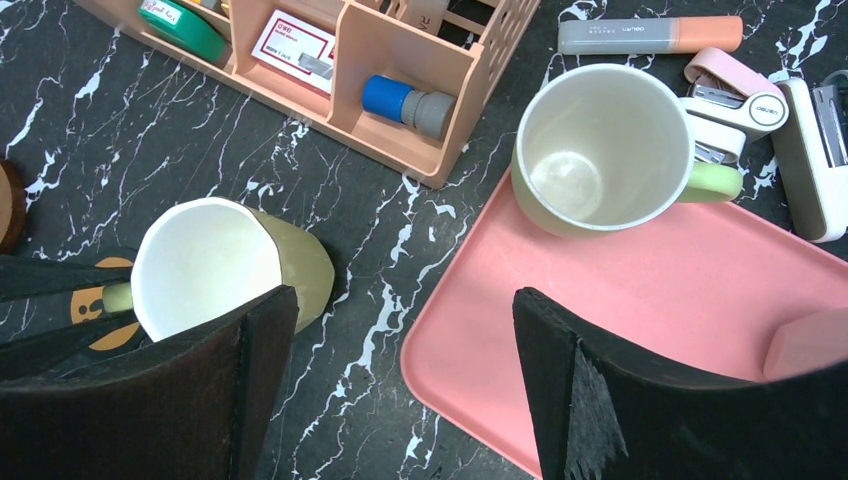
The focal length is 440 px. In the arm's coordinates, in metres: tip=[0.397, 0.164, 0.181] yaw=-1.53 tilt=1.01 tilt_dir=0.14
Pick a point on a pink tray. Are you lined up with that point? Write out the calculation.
Pink tray: at (690, 282)
Where the gripper would land, going straight down: (445, 297)
Error right in the image ≈ 0.165 m
Error up in the image ≈ 0.008 m
Image right, in the arm's axes = (cos(yaw), sin(yaw)) = (cos(-1.53), sin(-1.53)) = (0.041, -0.999)
Image up, in the arm's axes = (-sin(yaw), cos(yaw)) = (0.999, 0.041)
Move = error right × image right + error up × image up = 0.165 × (0.041, -0.999) + 0.008 × (0.999, 0.041) = (0.015, -0.165) m
Goal = tip + move = (0.397, 0.164) + (0.015, -0.165) = (0.412, -0.001) m
Distance to move = √(0.015² + (-0.165)²) = 0.166 m
Lined up (within 0.02 m)? 0.166 ≥ 0.02, so no
